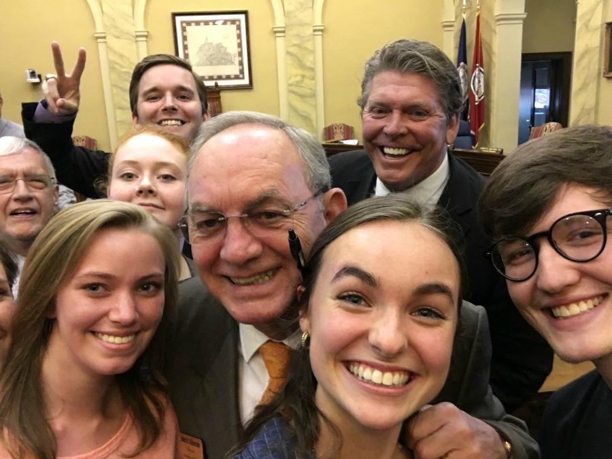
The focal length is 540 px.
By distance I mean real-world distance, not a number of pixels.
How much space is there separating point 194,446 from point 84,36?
854 centimetres

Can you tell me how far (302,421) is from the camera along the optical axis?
116 cm

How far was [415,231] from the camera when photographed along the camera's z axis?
1139 mm

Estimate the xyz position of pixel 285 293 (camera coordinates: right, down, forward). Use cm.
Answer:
(-5, 16, 137)

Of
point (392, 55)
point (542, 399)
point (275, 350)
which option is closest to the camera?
point (275, 350)

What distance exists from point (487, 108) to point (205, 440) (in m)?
7.12

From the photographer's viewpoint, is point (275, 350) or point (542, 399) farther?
point (542, 399)

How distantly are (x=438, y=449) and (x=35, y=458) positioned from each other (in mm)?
946

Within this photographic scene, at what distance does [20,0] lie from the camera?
8297 mm

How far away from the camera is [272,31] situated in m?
8.59

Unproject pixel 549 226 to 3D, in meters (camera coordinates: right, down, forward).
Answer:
(0.54, -0.01, 1.21)

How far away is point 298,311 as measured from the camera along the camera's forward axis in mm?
1403

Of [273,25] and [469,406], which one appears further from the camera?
[273,25]

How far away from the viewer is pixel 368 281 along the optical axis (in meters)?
1.07

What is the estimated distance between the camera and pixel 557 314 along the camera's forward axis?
1.25 m

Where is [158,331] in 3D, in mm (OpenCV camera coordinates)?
(-416, 289, 1537)

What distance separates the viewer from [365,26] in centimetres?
867

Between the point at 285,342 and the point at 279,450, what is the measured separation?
13.4 inches

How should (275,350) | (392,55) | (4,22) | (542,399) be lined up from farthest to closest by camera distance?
(4,22) → (542,399) → (392,55) → (275,350)

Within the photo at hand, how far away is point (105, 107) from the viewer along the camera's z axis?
868cm

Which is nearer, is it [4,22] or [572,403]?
[572,403]

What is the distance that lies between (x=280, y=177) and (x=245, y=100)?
25.3ft

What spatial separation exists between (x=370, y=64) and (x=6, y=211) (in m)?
1.62
